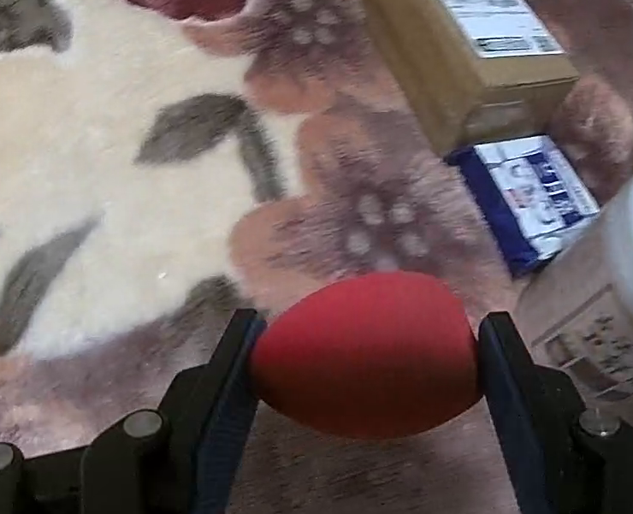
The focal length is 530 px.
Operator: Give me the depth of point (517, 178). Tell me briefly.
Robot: Relative to the camera, point (517, 178) sits at a depth of 33.2 cm.
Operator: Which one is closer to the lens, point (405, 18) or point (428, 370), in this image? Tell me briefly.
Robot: Of point (405, 18) and point (428, 370), the shallower in depth is point (428, 370).
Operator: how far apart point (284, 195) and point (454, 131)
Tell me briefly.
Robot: As the crow flies, point (284, 195) to point (454, 131) is 12.1 cm.
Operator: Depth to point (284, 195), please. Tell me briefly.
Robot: Along the camera's viewing axis, point (284, 195) is 32.6 cm out.
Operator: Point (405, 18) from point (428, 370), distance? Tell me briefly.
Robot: A string stretched from point (405, 18) to point (428, 370) would measure 31.8 cm.
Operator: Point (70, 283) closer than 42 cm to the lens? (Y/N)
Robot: Y
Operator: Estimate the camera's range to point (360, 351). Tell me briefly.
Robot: The distance from the camera to point (360, 351) is 10.8 cm.
